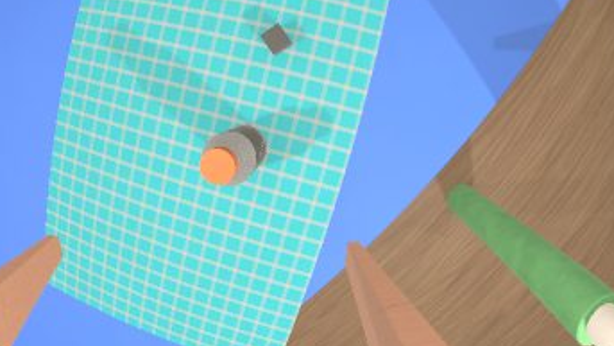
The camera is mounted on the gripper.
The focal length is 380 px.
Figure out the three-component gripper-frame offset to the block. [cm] right: 4.0 centimetres, up: 5.5 centimetres, forward: 29.1 centimetres
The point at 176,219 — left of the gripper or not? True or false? true
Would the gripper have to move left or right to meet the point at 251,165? right
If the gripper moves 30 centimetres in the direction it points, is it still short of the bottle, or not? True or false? false
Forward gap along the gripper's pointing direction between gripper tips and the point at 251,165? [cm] 21.8 centimetres
